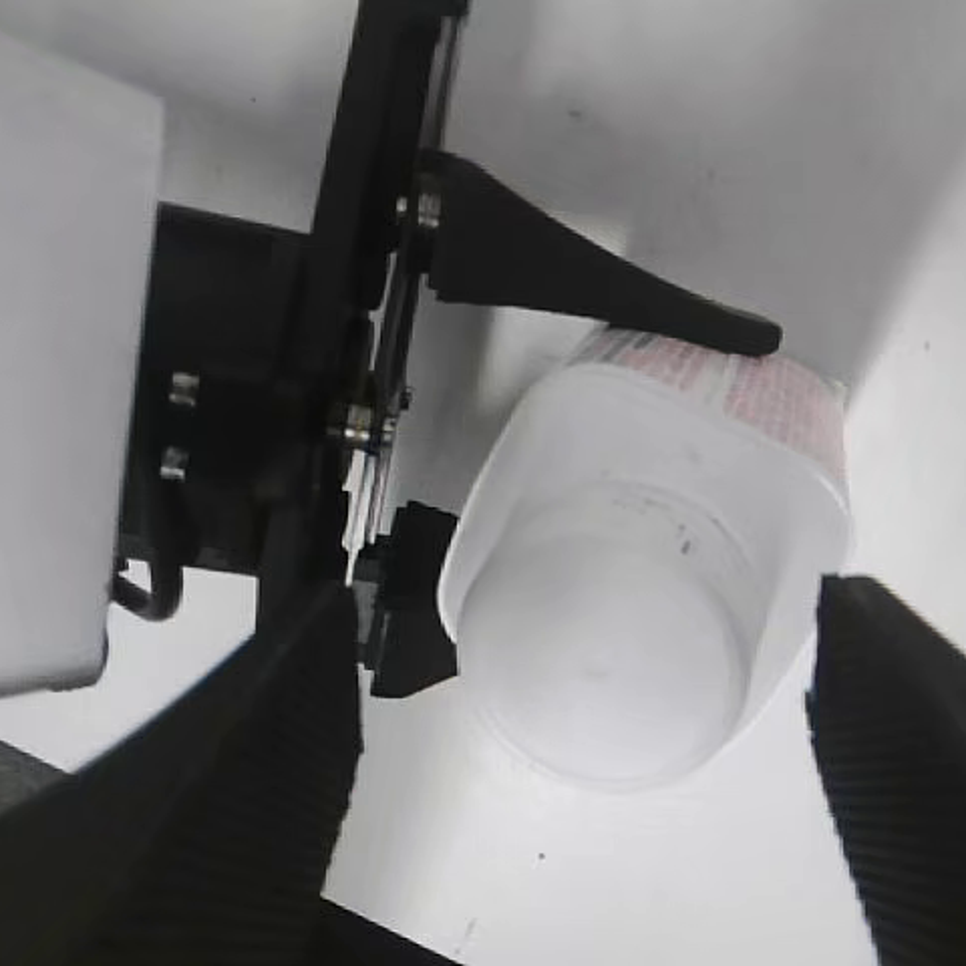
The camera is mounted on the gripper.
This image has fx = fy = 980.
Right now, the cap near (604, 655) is 0.3 cm from the gripper tips.
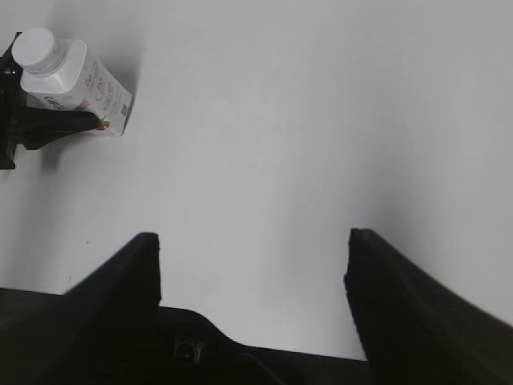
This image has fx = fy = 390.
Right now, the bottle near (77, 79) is 31.1 cm from the gripper tips.
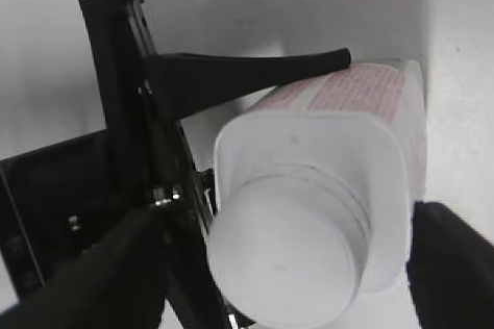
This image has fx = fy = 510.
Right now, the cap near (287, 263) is 0.8 cm from the gripper tips.
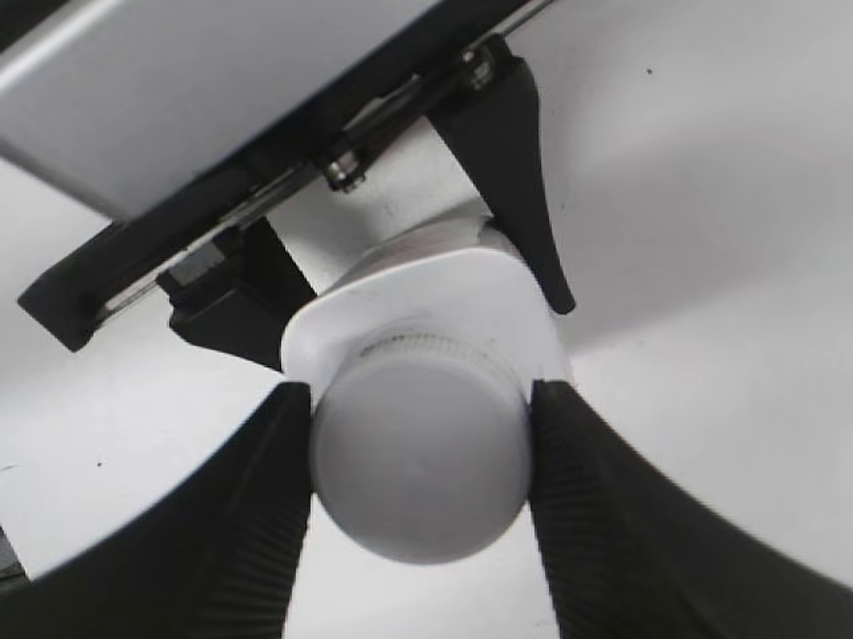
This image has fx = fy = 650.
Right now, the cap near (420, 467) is 2.3 cm from the gripper tips.
